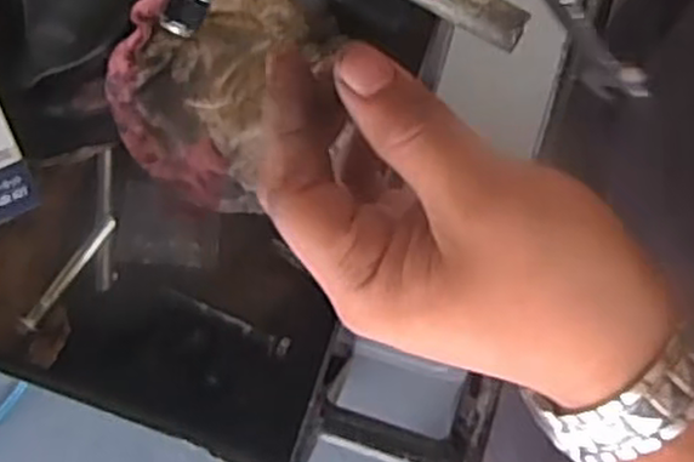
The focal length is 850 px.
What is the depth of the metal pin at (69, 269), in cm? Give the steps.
Edges: (114, 218), (24, 333)
Real size ≈ 8.8 cm
Size in pixels = √((114 − 24)² + (333 − 218)²) = 146 px
Depth = focal length × real size / size in pixels = 850 × 8.8 / 146 = 51.2 cm
